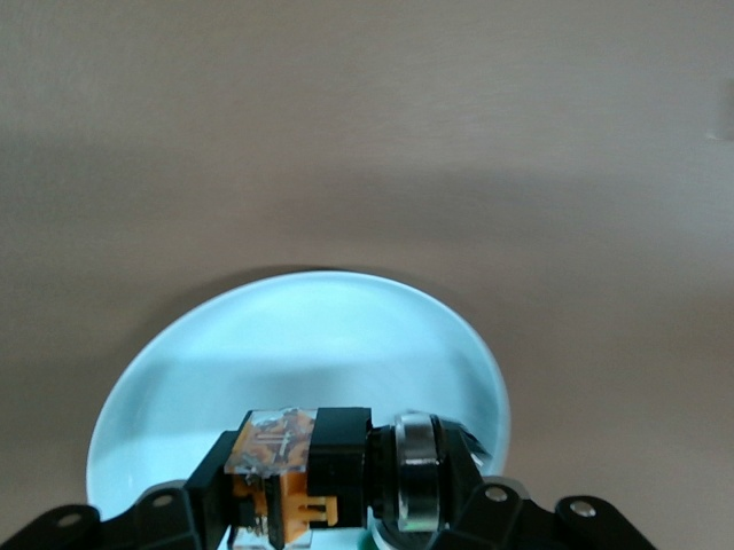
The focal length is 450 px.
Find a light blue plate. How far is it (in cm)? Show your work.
Pixel: (314, 338)
Edges: (103, 407), (495, 361)
Size in pixels = sqrt((495 - 103)**2 + (407 - 361)**2) = 395 px
Physical size ~ 16.3 cm
Distance from the camera = focal length * physical size / size in pixels = 450 * 16.3 / 395 = 18.6 cm
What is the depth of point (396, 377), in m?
0.214
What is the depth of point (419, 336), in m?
0.209
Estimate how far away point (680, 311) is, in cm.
25.1
